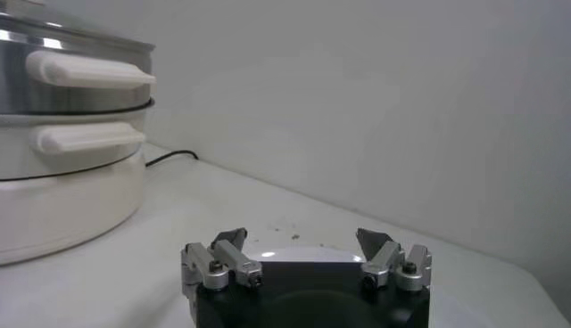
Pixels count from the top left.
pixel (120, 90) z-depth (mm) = 292
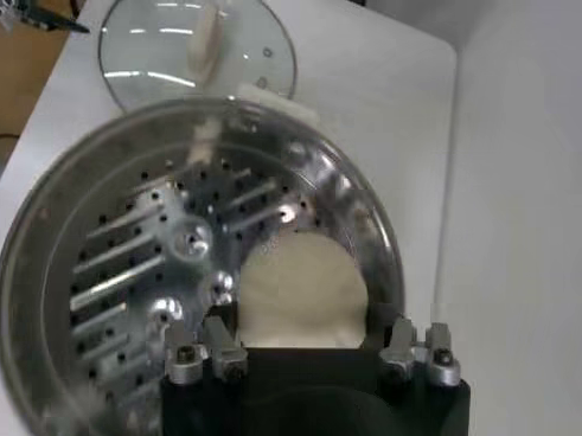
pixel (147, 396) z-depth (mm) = 317
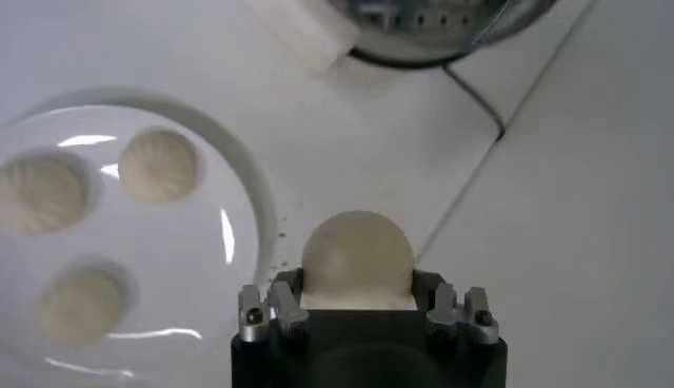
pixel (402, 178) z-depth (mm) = 535
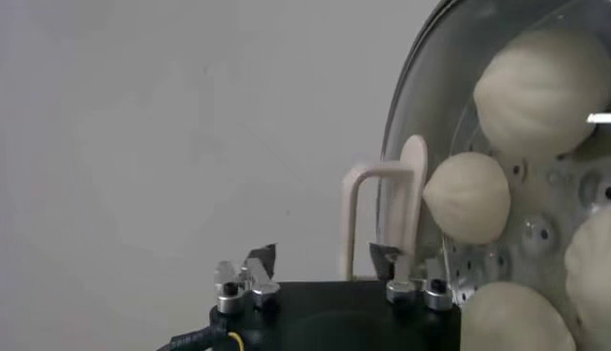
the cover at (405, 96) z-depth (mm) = 288
